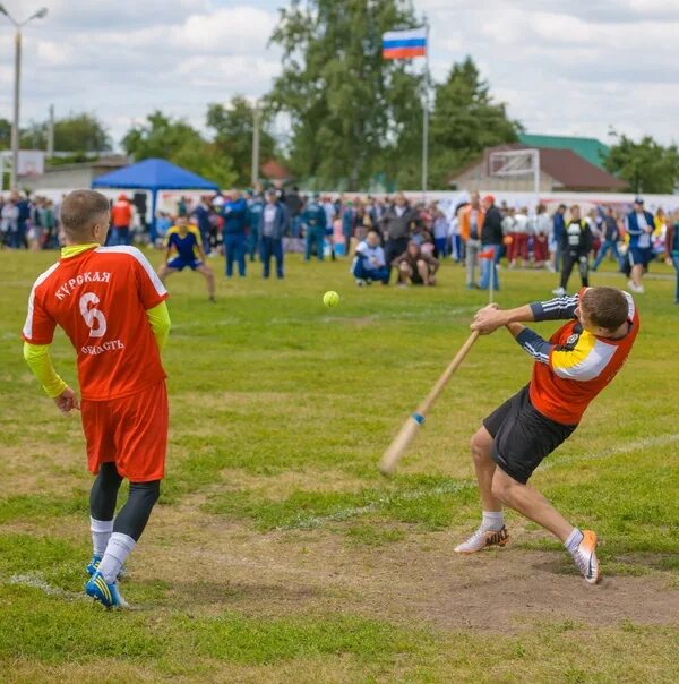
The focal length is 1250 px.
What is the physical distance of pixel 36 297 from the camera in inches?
233

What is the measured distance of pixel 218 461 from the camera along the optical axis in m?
9.37

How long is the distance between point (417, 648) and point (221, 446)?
4.72 metres

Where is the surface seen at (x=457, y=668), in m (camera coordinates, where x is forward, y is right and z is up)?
(5.16, 0.49, -1.35)

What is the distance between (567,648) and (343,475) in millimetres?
3705

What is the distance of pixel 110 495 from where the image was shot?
624 cm

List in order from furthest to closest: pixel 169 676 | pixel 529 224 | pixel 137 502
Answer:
1. pixel 529 224
2. pixel 137 502
3. pixel 169 676

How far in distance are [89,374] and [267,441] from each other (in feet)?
14.0

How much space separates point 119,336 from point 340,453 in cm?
400

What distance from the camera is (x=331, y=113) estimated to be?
7038cm

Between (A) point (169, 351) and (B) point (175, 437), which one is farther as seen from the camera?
(A) point (169, 351)

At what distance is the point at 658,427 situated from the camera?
10.7m

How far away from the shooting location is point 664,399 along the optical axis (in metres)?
12.4

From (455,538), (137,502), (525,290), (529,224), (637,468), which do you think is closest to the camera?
(137,502)

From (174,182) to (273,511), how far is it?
31930mm

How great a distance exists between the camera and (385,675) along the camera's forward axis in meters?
5.11

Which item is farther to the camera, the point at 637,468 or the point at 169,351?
the point at 169,351

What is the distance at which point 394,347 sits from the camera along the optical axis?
1614cm

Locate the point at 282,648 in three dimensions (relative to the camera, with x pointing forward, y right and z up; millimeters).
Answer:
(5363, -245, -1315)

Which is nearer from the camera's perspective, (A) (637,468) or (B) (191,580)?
(B) (191,580)

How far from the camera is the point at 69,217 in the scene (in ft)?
19.2

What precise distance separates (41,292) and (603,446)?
5.47 meters

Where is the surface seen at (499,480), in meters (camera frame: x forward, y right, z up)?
(6.69, 0.86, -0.74)
